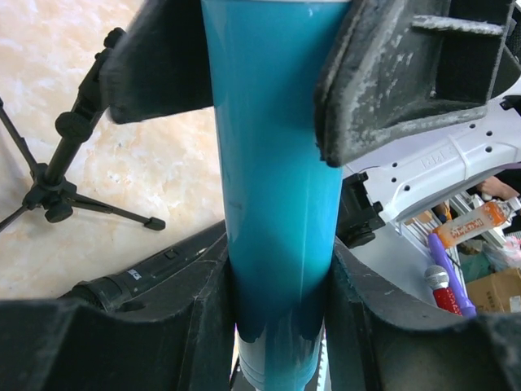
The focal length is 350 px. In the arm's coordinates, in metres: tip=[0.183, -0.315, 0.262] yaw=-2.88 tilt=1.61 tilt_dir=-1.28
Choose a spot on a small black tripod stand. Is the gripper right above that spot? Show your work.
Small black tripod stand: at (53, 195)
Spot straight below the gripper: (93, 376)
Offset right in the image ≈ -0.093 m
Offset up in the image ≈ 0.122 m
Image right, in the arm's axes = (cos(yaw), sin(yaw)) = (cos(-2.88), sin(-2.88)) = (-0.966, -0.259)
Image up, in the arm's axes = (-sin(yaw), cos(yaw)) = (0.259, -0.966)
Move = offset right * image right + offset up * image up = -0.093 * (-0.966, -0.259) + 0.122 * (0.259, -0.966) = (0.121, -0.094) m
Goal = tip + move = (0.183, -0.315) + (0.121, -0.094) = (0.304, -0.409) m
Distance to move = sqrt(0.121^2 + (-0.094)^2) = 0.153 m
Lined up (within 0.02 m)? 0.153 >= 0.02, so no
